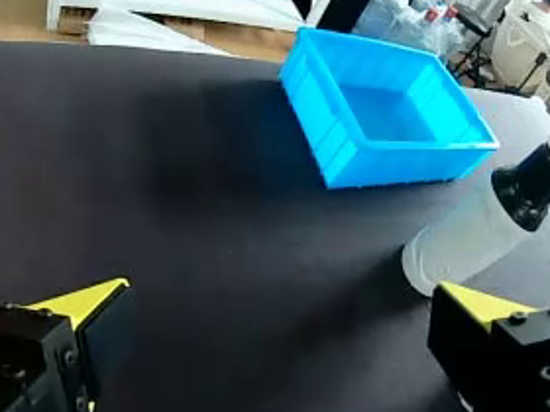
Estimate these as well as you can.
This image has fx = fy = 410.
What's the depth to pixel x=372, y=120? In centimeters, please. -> 48.7
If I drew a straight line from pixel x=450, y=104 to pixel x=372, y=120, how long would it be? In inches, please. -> 4.6
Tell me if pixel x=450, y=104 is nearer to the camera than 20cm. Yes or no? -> no
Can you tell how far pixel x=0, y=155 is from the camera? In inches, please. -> 10.9
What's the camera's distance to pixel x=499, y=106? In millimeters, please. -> 706
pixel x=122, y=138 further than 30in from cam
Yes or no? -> no
